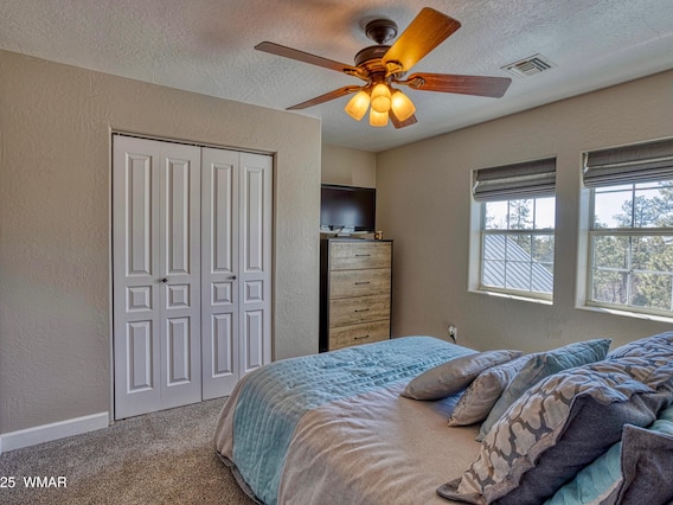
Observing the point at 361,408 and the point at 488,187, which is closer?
the point at 361,408

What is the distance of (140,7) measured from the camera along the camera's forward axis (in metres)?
1.91

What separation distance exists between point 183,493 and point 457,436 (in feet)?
4.79

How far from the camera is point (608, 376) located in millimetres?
999

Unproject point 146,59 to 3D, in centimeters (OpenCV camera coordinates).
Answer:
(-120, -122, 247)

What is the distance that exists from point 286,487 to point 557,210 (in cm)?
279

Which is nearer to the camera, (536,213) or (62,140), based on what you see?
(62,140)

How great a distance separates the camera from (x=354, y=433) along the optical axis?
4.57 ft

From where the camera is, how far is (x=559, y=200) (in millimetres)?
2982

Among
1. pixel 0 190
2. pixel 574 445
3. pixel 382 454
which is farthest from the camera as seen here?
pixel 0 190

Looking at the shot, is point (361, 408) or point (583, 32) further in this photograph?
point (583, 32)

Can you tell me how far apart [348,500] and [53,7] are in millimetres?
2559

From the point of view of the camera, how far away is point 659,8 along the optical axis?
177 cm

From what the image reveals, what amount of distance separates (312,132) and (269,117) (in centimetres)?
43

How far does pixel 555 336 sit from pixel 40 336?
3699 mm

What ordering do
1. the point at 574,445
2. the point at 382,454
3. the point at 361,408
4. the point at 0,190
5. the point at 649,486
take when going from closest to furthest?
the point at 649,486 → the point at 574,445 → the point at 382,454 → the point at 361,408 → the point at 0,190

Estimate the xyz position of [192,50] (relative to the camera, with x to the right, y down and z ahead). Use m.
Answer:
(-0.86, -1.22, 2.33)

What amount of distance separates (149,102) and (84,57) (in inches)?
17.6

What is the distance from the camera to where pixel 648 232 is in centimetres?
256

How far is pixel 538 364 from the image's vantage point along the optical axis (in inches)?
51.2

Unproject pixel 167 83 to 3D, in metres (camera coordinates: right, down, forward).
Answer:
(-1.22, -1.23, 2.82)

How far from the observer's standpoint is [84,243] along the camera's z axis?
2.64 m

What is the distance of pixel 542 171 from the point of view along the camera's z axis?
3.15 metres
